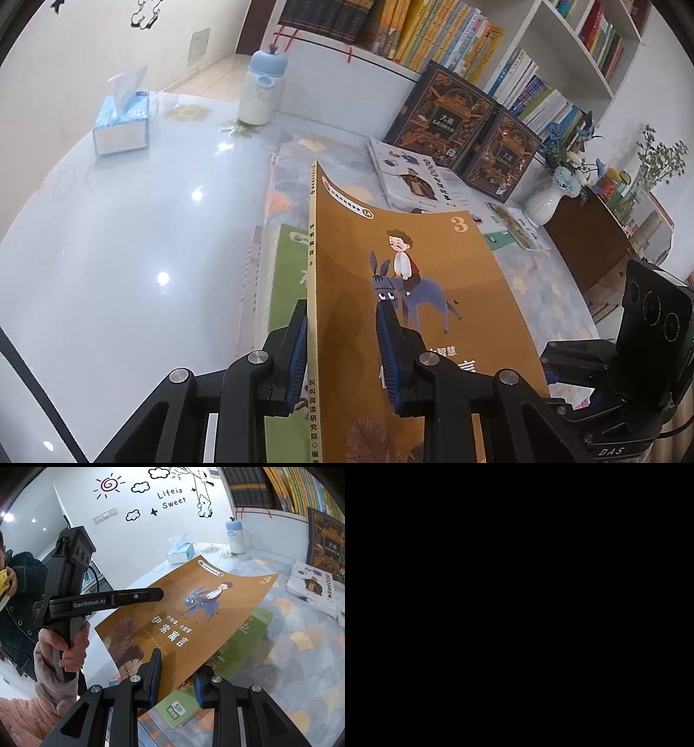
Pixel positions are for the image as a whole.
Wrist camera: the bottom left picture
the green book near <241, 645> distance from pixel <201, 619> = 7.6 cm
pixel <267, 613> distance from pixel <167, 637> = 16.7 cm
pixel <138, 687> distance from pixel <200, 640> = 7.2 cm
